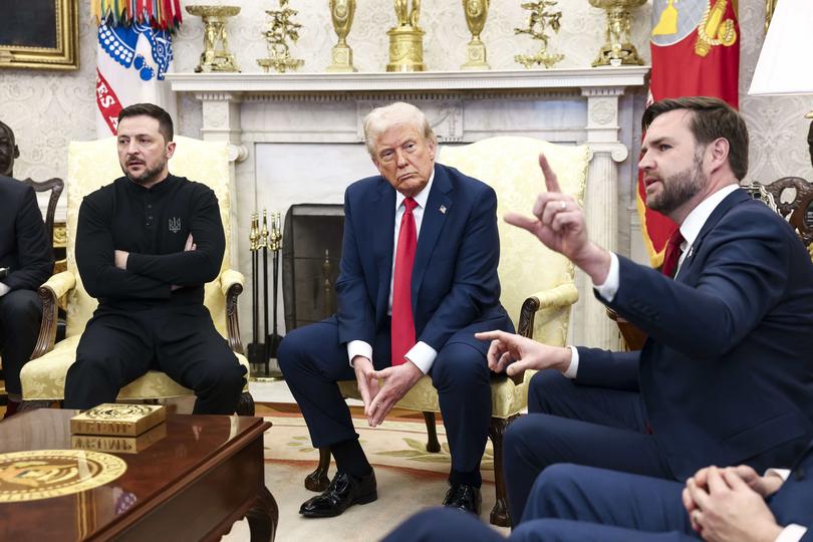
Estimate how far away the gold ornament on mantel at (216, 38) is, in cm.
525.0
